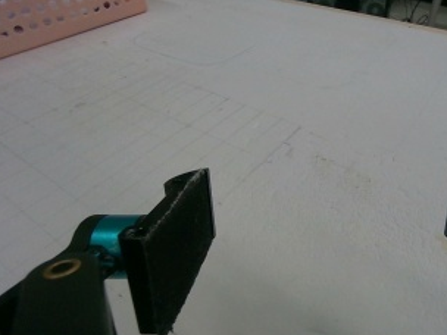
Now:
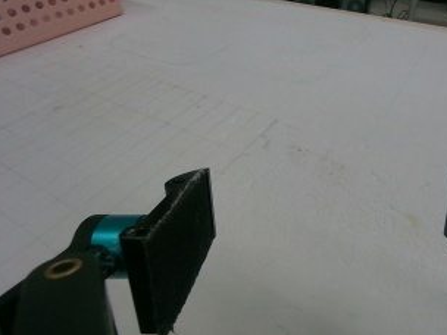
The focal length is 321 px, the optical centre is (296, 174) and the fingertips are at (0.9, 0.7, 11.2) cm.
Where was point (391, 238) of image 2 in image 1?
[420, 260]
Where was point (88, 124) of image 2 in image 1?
[110, 122]
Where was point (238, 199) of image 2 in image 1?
[260, 209]
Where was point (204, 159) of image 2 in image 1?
[225, 165]
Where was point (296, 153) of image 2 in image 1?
[320, 163]
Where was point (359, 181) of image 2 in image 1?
[386, 196]
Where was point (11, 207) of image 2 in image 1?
[30, 206]
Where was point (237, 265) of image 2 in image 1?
[258, 280]
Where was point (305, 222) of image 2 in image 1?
[329, 237]
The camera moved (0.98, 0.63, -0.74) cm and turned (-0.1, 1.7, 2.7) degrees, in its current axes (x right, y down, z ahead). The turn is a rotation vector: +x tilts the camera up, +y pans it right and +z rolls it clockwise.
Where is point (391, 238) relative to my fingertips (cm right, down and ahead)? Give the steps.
Same point in image 1: (420, 260)
Lens distortion: small
Without the rotation = (420, 260) rotated by (0.1, -1.7, -2.7) degrees = (413, 253)
Disparity in x = 413 - 391 = 22 px
Pixels from centre = 413 - 296 = 117 px
Depth = (focal length * move right - pixels from centre * move ahead) / disparity = (321 * 0.98 - 117 * (-0.74)) / 22 = (314.58 - (-86.58)) / 22 = 401.16 / 22 = 18.2 cm
Right of the camera = (x - centre x) * depth / focal length = (391 - 296) * 18.2 / 321 = 5.4 cm
Down from the camera = (y - centre y) * depth / focal length = (238 - 174) * 18.2 / 321 = 3.6 cm
From the fingertips = (right, down, depth) - fingertips = (5.4, 3.6, 18.2) - (0.9, 0.7, 11.2) = (4.5, 2.9, 7.0) cm
Would closing now pinch that exact spot? no
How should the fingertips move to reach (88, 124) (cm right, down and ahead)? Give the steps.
Same point in image 1: (110, 122)
Lens distortion: small
Without the rotation = (110, 122) rotated by (0.1, -1.7, -2.7) degrees = (95, 130)
Disparity in x = 95 - 88 = 7 px, too small to triangulate
Depth: about 26.6 cm
Right of the camera: about -17.4 cm
Down from the camera: about -4.2 cm
From the fingertips = (right, down, depth) - fingertips = (-17.4, -4.2, 26.6) - (0.9, 0.7, 11.2) = (-18.3, -4.9, 15.4) cm
Would closing now pinch that exact spot? no
